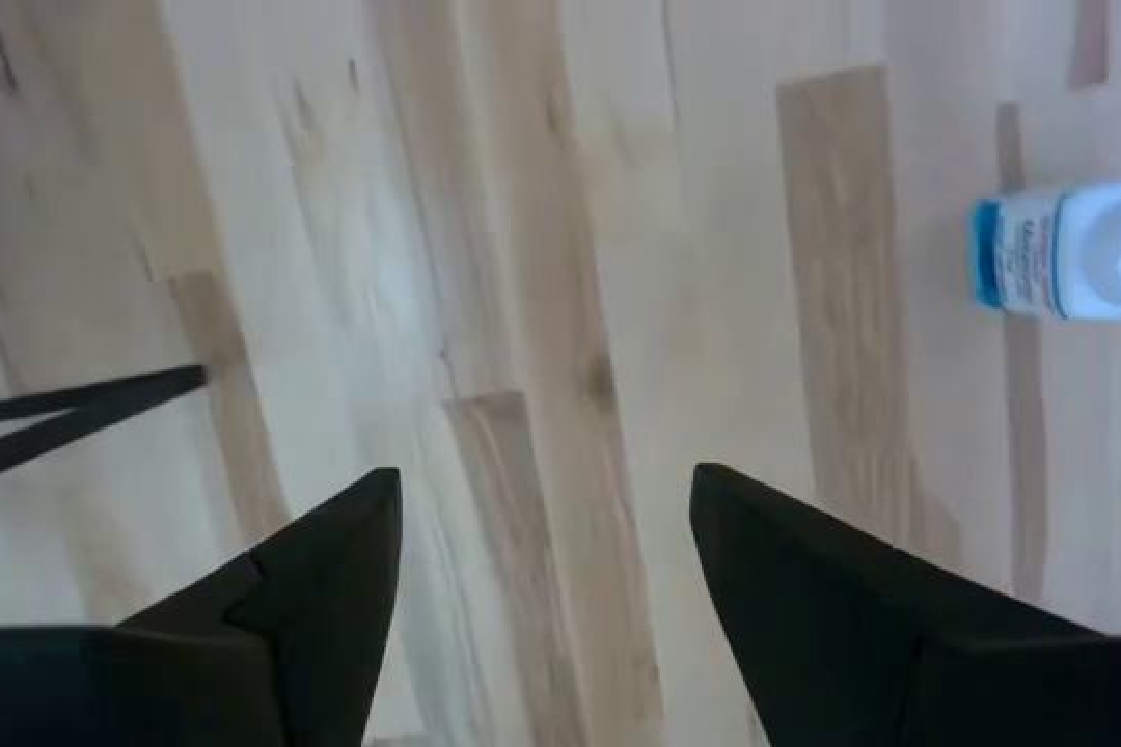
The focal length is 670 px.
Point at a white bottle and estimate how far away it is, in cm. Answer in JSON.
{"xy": [1055, 237], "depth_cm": 24.6}
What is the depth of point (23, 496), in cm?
36.1
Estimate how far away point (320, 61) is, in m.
0.303
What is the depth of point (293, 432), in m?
0.342
